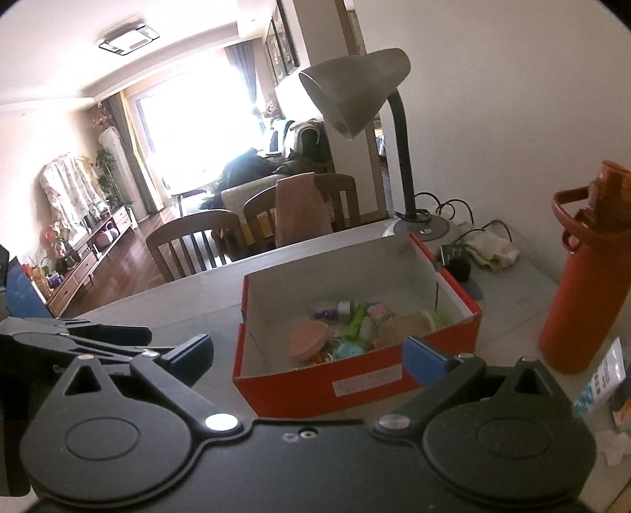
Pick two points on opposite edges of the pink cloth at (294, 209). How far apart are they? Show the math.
True size ≈ 18.7 cm
Opposite edges: (276, 214), (324, 201)
Apparent size = sqrt((324 - 276)^2 + (214 - 201)^2) = 50 px
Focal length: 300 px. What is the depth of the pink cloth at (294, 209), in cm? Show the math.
Distance = focal length * true size / apparent size = 300 * 18.7 / 50 = 112.2 cm
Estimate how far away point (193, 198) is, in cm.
325.5
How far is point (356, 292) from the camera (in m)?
0.475
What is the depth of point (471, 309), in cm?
27.5
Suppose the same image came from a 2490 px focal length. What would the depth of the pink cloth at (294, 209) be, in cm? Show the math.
Distance = focal length * true size / apparent size = 2490 * 18.7 / 50 = 931.3 cm
